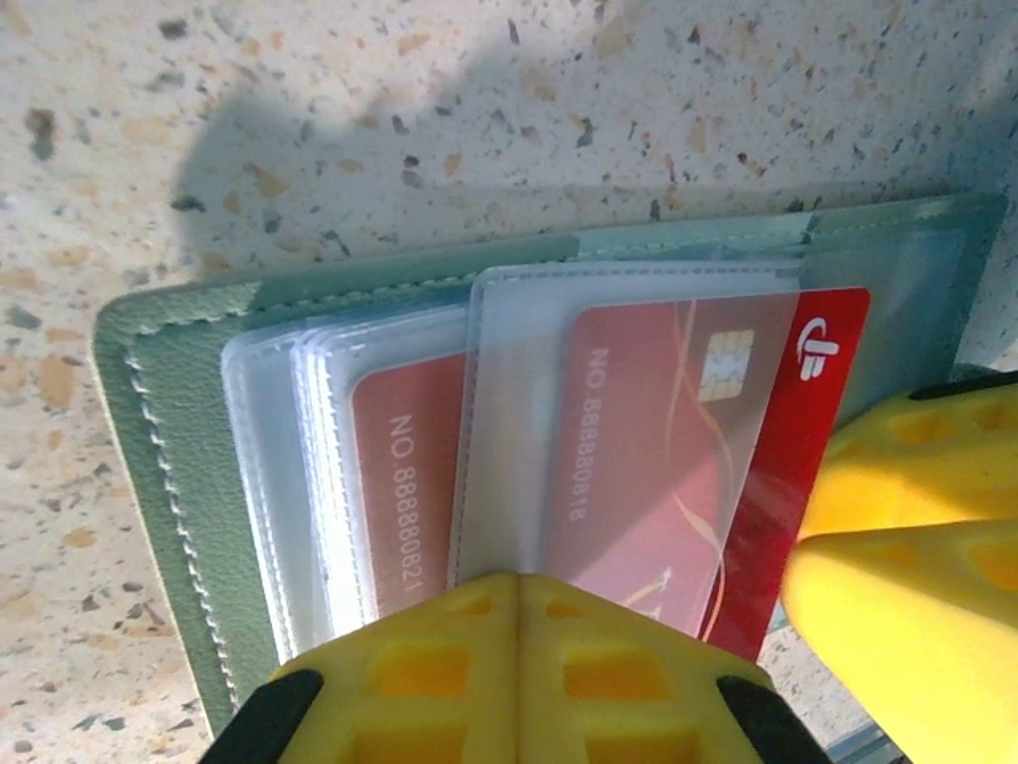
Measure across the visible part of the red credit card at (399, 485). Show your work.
True size ≈ 1.2 cm
Edges: (361, 485), (454, 485)
Apparent size = 454 - 361 = 93 px
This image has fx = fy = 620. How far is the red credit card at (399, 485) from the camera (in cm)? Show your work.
Distance from the camera = focal length · true size / apparent size = 620 · 1.2 / 93 = 8.0 cm
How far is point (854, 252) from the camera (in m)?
0.111
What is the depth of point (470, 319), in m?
0.075
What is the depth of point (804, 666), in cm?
18.9
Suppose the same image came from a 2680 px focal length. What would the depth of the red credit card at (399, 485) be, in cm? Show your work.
Distance from the camera = focal length · true size / apparent size = 2680 · 1.2 / 93 = 34.6 cm
